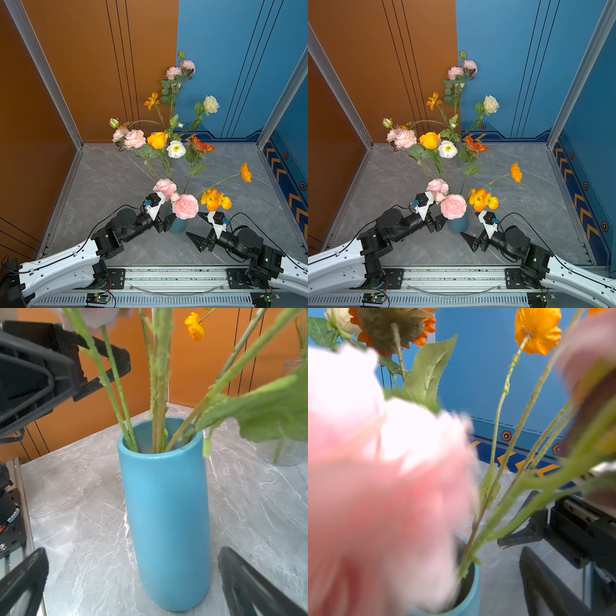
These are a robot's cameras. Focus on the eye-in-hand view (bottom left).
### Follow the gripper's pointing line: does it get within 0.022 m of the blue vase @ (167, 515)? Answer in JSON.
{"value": false}

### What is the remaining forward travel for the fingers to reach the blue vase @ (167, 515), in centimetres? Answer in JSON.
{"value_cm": 4.2}

